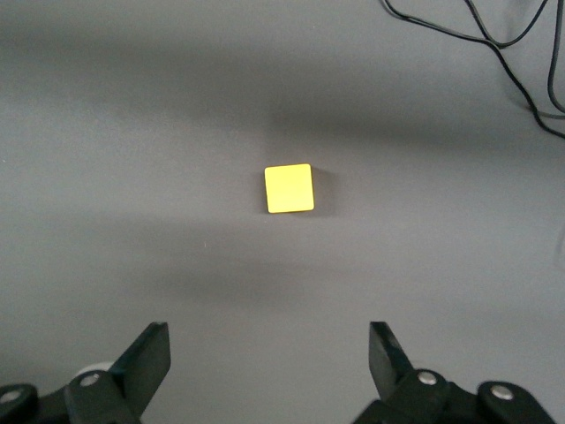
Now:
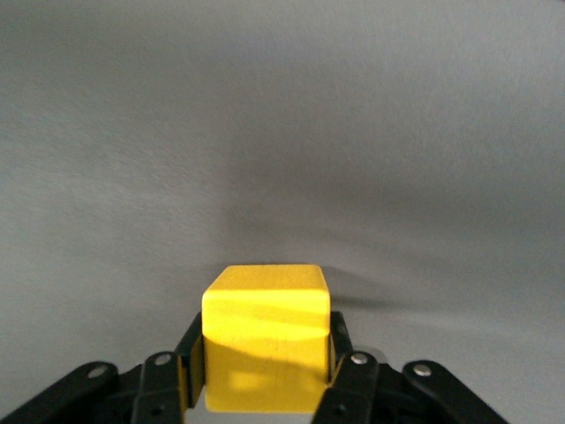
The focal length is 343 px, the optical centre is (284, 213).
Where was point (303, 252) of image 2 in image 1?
[303, 154]
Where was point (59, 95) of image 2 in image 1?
[187, 87]
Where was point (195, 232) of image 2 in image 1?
[253, 147]
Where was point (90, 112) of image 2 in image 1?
[202, 94]
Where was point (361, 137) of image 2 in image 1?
[327, 98]
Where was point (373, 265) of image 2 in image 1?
[336, 158]
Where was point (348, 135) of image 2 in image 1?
[321, 98]
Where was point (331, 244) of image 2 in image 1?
[316, 149]
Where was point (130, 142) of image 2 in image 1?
[221, 107]
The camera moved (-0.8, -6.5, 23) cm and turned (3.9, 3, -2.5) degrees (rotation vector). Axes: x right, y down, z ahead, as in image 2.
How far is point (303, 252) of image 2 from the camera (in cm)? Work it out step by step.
Match in image 1: (303, 154)
Lens distortion: small
Without the rotation = (303, 154) rotated by (-3.9, -3, 2.5) degrees = (287, 178)
Shift in y = 178 - 252 = -74 px
Pixels from centre = 178 - 213 = -35 px
Depth = (focal length × move down - pixels from centre × move ahead) / shift = (343 × (-6.5) - (-35) × 23) / (-74) = (-2229.5 - (-805)) / (-74) = -1424.5 / (-74) = 19.2 cm
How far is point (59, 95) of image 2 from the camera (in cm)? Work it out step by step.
Match in image 1: (187, 87)
Lens distortion: small
Without the rotation = (187, 87) rotated by (-3.9, -3, 2.5) degrees = (175, 107)
Shift in x = 175 - 59 = 116 px
Pixels from centre = 175 - 284 = -109 px
Depth = (focal length × move right - pixels from centre × move ahead) / shift = (343 × (-0.8) - (-109) × 23) / 116 = (-274.4 - (-2507)) / 116 = 2232.6 / 116 = 19.2 cm
